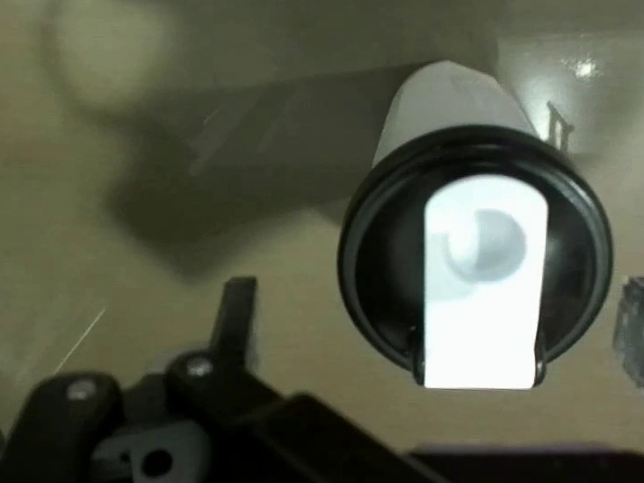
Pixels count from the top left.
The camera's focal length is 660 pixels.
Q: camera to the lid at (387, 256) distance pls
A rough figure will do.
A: About 22 centimetres.
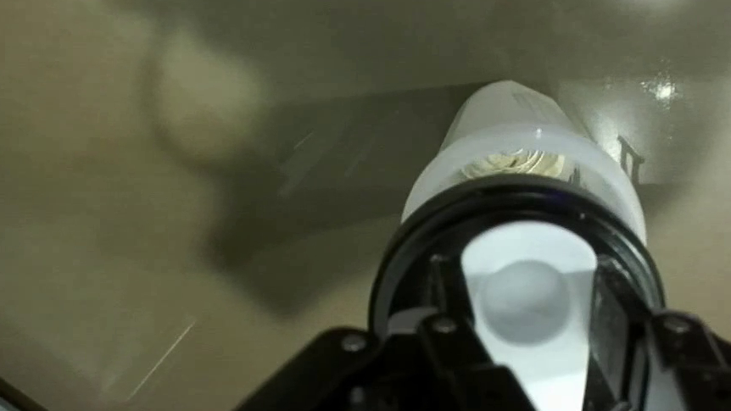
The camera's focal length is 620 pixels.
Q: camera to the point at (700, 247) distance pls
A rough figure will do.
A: About 39 centimetres.
